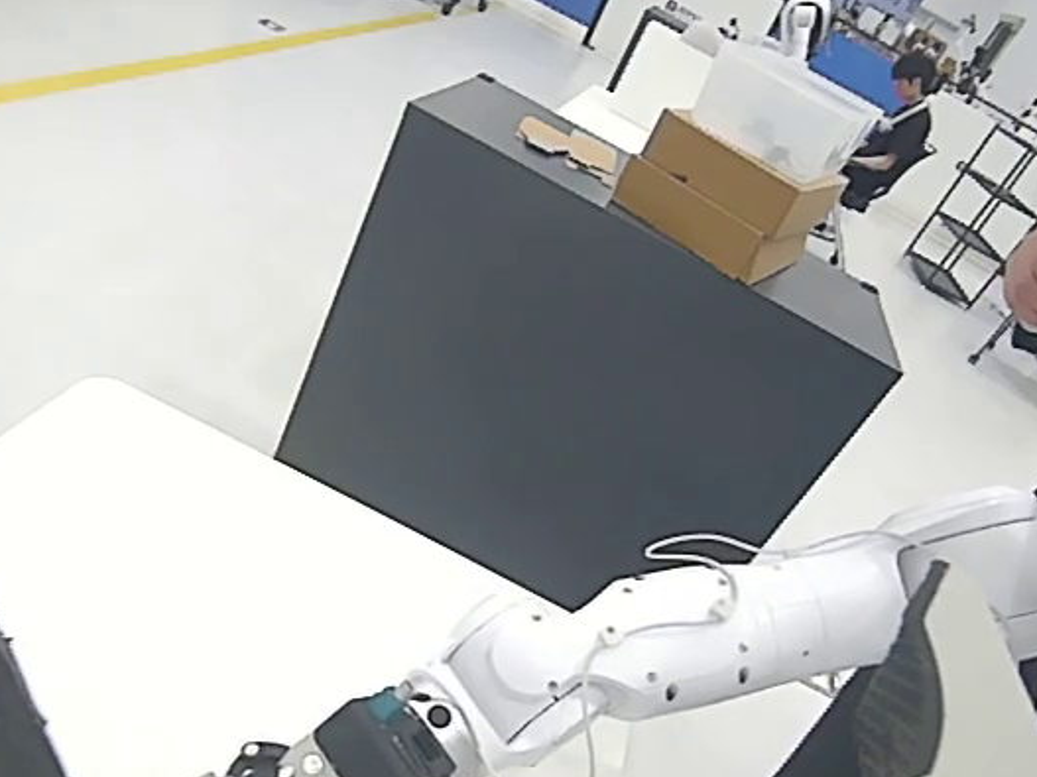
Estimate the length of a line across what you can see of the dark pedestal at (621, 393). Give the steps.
True size ~ 70.4 cm
Edge pixels: (353, 252), (804, 489)
Size in pixels = sqrt((804 - 353)**2 + (489 - 252)**2) = 509 px
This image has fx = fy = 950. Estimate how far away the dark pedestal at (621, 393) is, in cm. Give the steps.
Distance = focal length * true size / size in pixels = 950 * 70.4 / 509 = 131.4 cm
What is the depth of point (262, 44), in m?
4.06
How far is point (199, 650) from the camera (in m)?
0.70
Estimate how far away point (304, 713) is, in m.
0.70
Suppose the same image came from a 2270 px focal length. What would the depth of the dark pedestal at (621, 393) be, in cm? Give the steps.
Distance = focal length * true size / size in pixels = 2270 * 70.4 / 509 = 314.0 cm
